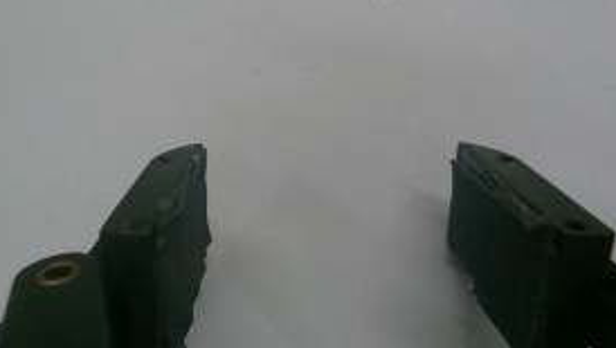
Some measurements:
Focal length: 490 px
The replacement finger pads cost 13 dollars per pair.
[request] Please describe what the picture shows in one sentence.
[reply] The picture shows two dark gripper fingers, one on each side, held apart above a plain, pale surface with nothing between them.
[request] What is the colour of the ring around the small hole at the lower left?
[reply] The ring is a brassy gold colour.
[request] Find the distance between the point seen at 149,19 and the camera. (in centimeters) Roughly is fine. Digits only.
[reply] 16
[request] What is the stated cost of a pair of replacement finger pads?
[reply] 13 dollars per pair
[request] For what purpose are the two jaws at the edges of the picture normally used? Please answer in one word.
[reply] Gripping
